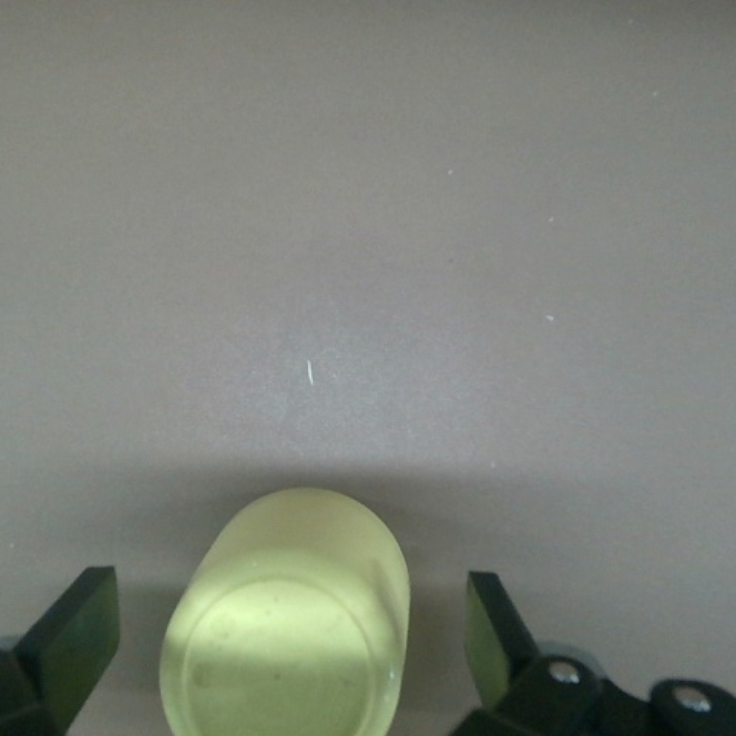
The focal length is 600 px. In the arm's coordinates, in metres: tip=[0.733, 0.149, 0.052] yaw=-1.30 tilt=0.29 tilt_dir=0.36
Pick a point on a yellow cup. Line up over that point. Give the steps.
Yellow cup: at (287, 635)
Spot straight below the gripper: (297, 586)
Gap right in the image ≈ 0.000 m
Gap up in the image ≈ -0.005 m
Image right, in the arm's axes = (cos(yaw), sin(yaw)) = (cos(-1.30), sin(-1.30)) = (0.267, -0.964)
Image up, in the arm's axes = (-sin(yaw), cos(yaw)) = (0.964, 0.267)
Move = gap right · image right + gap up · image up = 0.000 · (0.267, -0.964) + (-0.005) · (0.964, 0.267) = (-0.005, -0.001) m
Goal = tip + move = (0.733, 0.149) + (-0.005, -0.001) = (0.728, 0.148) m
Distance to move = √((-0.005)² + (-0.001)²) = 0.005 m
Lined up already (within 0.02 m)? 0.005 < 0.02, so yes
